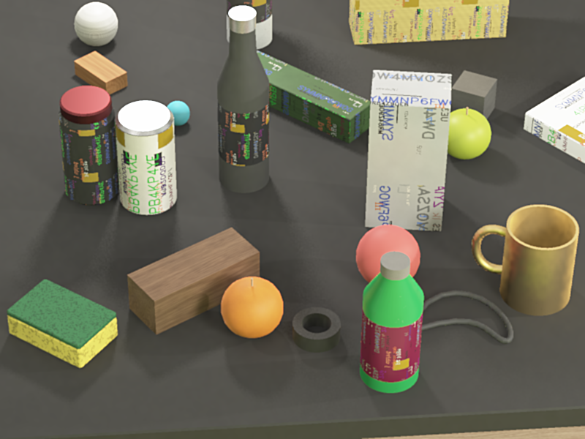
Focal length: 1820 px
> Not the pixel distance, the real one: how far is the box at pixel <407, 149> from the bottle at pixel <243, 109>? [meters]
0.2
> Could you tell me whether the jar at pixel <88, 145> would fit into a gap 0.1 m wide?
yes
